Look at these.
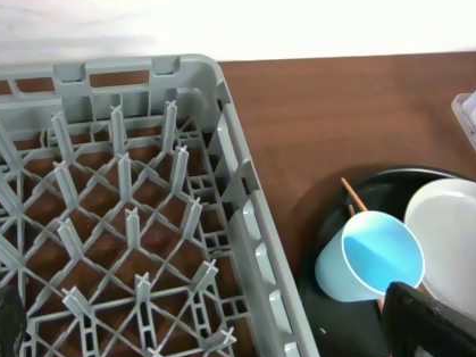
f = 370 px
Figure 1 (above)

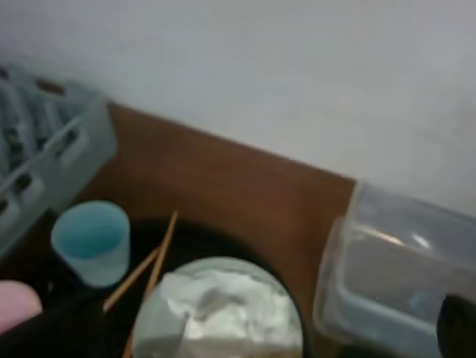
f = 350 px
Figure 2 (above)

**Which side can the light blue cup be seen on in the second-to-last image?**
right

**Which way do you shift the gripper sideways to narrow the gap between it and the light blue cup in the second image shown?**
left

